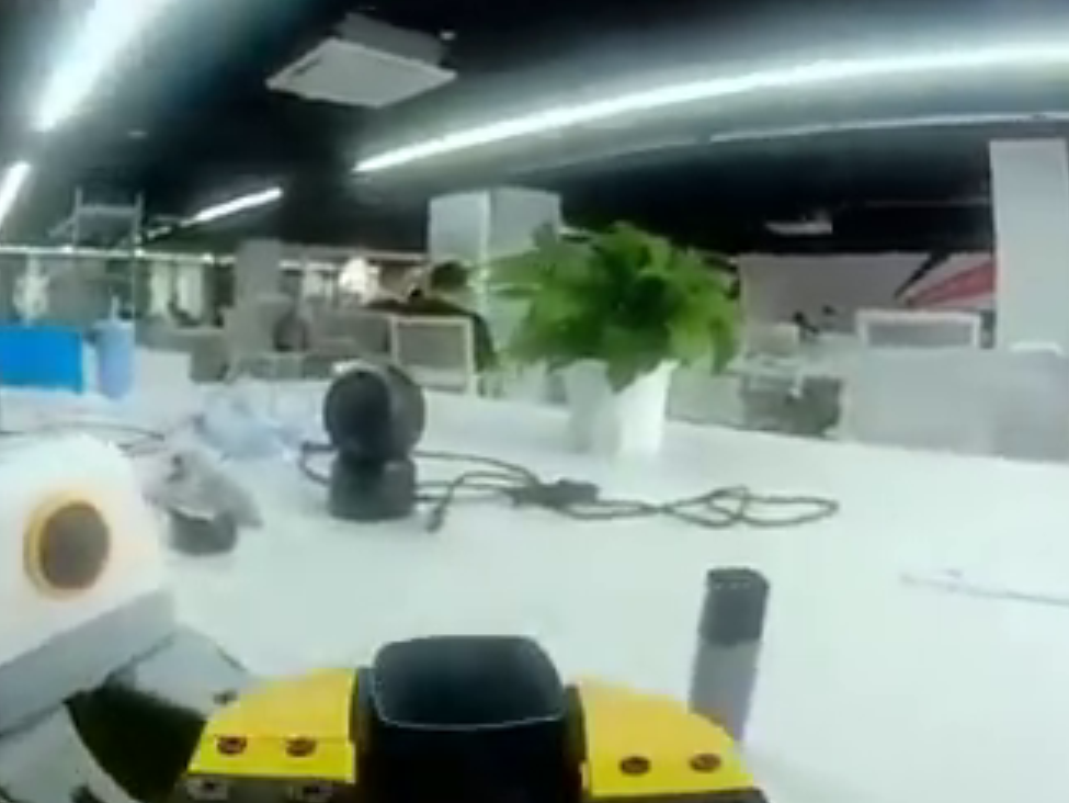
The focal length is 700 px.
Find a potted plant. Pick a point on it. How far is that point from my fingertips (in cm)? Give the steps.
Where the fingertips would meet: at (553, 634), depth: about 12.8 cm
Potted plant: at (629, 307), depth: about 86.9 cm
Ahead = object depth - fingertip depth = 86.9 - 12.8 = 74.1 cm
Right of the fingertips: about 15.9 cm
Down from the fingertips: about -10.9 cm
Distance = sqrt(ahead^2 + right^2 + down^2) = sqrt(74.1^2 + 15.9^2 + (-10.9)^2) = 76.6 cm
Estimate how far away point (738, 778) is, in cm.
7.0
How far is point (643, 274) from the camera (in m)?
0.858
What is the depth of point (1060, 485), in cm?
69.3
